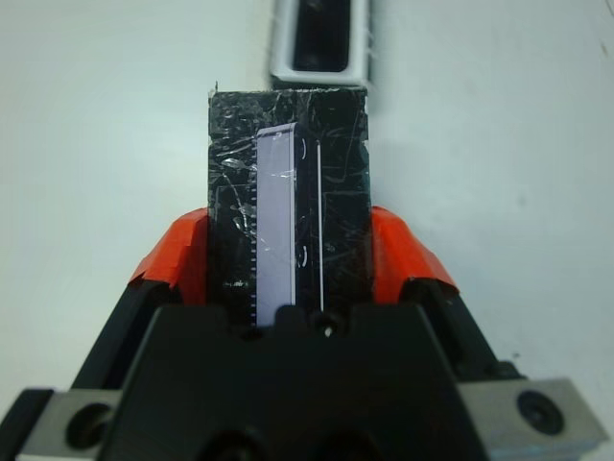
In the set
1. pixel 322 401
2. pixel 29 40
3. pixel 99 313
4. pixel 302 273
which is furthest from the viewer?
pixel 29 40

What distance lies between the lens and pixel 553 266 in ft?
0.409

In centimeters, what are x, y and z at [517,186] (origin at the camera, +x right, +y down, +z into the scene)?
(10.7, -2.6, 13.4)

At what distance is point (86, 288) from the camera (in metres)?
0.139

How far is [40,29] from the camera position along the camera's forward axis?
179 millimetres

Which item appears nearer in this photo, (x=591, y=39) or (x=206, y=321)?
(x=206, y=321)

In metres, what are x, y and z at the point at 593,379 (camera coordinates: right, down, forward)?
(0.125, 0.056, 0.112)

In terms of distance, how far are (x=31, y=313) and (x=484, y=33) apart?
277 mm

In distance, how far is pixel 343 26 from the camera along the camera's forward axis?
14.4 centimetres

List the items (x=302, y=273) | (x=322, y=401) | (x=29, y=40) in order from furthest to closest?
1. (x=29, y=40)
2. (x=302, y=273)
3. (x=322, y=401)

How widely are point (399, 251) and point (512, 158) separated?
9.9 cm

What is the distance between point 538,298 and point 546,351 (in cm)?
2.2

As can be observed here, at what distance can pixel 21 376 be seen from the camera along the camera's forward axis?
0.429ft

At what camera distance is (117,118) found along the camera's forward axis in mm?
159

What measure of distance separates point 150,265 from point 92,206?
9.3 centimetres

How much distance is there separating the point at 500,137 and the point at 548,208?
0.040 m

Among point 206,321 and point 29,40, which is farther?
point 29,40

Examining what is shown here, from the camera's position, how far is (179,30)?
170 millimetres

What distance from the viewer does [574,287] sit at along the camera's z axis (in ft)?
0.400

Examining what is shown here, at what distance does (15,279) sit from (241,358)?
0.516 ft

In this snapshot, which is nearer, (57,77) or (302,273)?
(302,273)

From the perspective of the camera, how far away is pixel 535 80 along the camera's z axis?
0.481 feet

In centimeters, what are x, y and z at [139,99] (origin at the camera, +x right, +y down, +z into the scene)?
(-8.4, -8.0, 16.1)
